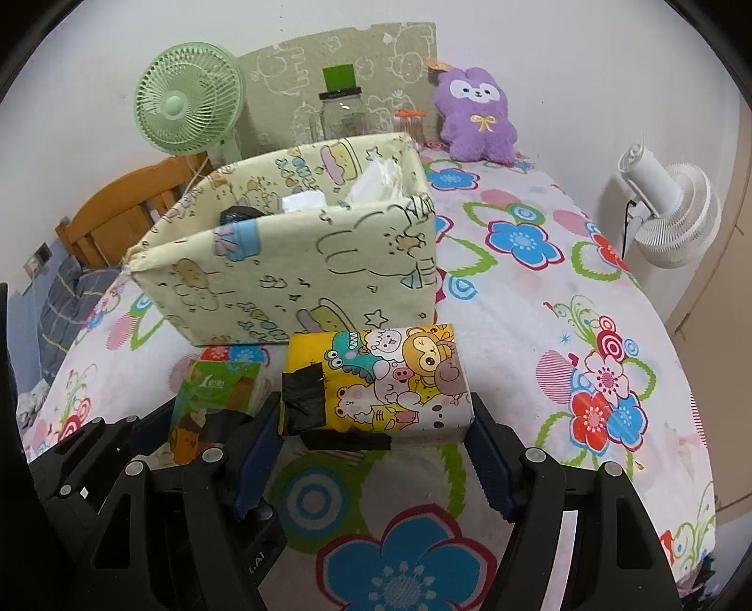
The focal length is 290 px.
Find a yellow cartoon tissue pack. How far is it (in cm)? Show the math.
Location: (374, 389)
Edges: (282, 395), (466, 382)
Span in the image = √((466 − 282)² + (395 − 382)²) = 184 px
True span ≈ 7.1 cm
Depth = focal length × true span / span in the image = 290 × 7.1 / 184 = 11.2 cm
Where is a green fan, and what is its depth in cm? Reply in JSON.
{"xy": [189, 109], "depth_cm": 28.7}
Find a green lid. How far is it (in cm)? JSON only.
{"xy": [338, 77], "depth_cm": 33.9}
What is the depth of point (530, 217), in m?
0.28
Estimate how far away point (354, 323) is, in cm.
17.4
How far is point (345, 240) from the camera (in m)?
0.13
